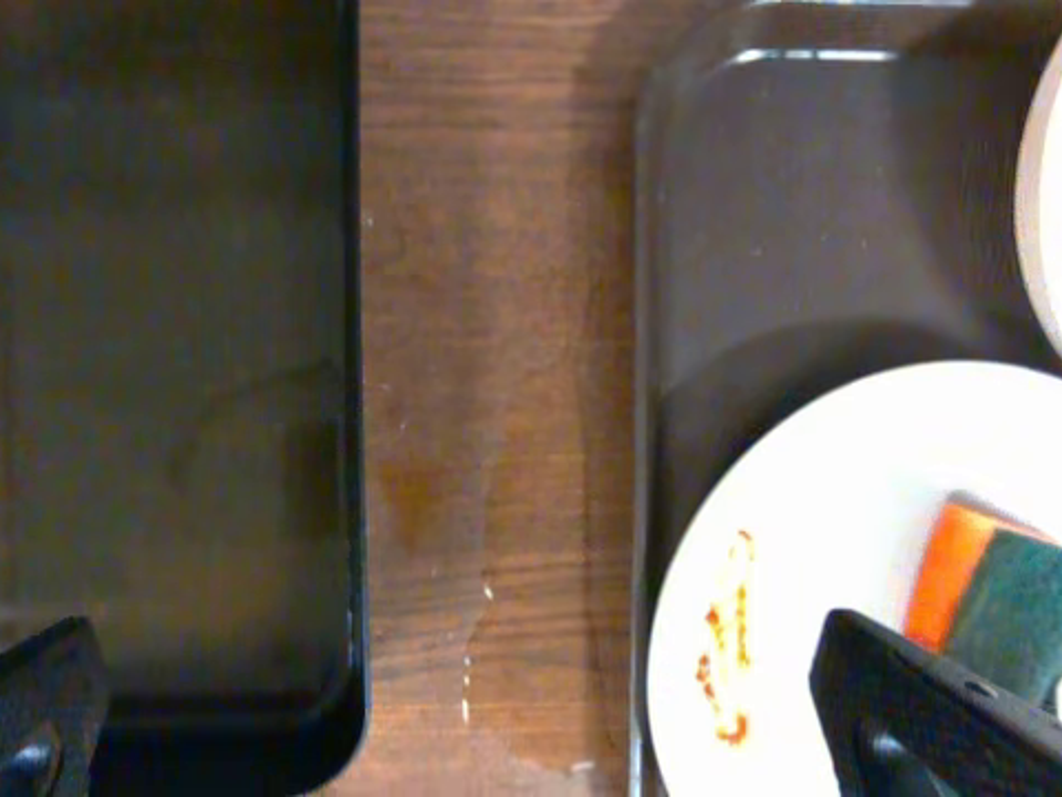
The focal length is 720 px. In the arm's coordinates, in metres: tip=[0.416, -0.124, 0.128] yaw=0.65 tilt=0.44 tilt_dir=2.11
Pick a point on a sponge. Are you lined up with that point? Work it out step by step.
Sponge: at (1016, 625)
Going straight down, the gripper lands at: (438, 497)
Gap right in the picture ≈ 0.178 m
Gap up in the picture ≈ -0.036 m
Picture right, in the arm's axes = (cos(yaw), sin(yaw)) = (cos(0.65), sin(0.65)) = (0.796, 0.605)
Picture up, in the arm's axes = (-sin(yaw), cos(yaw)) = (-0.605, 0.796)
Move = gap right × picture right + gap up × picture up = 0.178 × (0.796, 0.605) + (-0.036) × (-0.605, 0.796) = (0.163, 0.079) m
Target = tip + move = (0.416, -0.124) + (0.163, 0.079) = (0.579, -0.045) m
Distance to move = √(0.163² + 0.079²) = 0.181 m
Lined up (within 0.02 m)? 0.181 ≥ 0.02, so no
